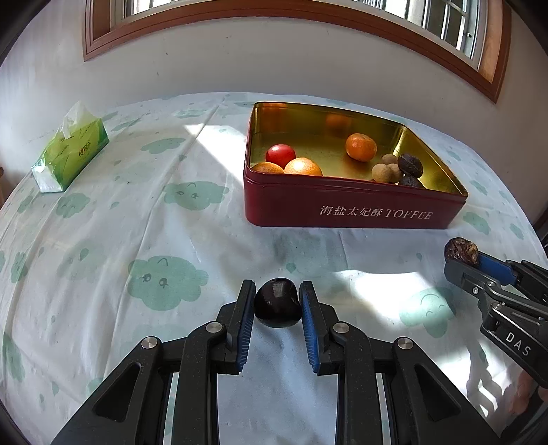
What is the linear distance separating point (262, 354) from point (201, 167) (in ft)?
0.655

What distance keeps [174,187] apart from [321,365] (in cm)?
20.5

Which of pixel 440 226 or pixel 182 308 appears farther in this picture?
pixel 440 226

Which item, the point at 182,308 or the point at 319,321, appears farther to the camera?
the point at 182,308

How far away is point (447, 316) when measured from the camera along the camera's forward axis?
0.125 metres

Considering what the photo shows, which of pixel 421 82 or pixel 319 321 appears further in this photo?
pixel 421 82

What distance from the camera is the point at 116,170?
224 millimetres

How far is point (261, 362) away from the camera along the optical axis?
0.107m

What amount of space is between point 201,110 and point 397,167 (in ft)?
1.149

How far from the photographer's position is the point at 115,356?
0.305 feet

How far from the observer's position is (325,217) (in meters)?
0.172

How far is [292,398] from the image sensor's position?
0.303 feet

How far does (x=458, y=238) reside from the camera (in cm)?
13.3

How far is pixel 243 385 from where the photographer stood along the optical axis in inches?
3.82

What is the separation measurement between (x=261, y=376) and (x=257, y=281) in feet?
0.213

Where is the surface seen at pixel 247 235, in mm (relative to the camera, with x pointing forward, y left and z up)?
(170, 21, -10)

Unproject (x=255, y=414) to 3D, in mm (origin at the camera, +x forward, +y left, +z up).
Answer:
(84, 11, -107)
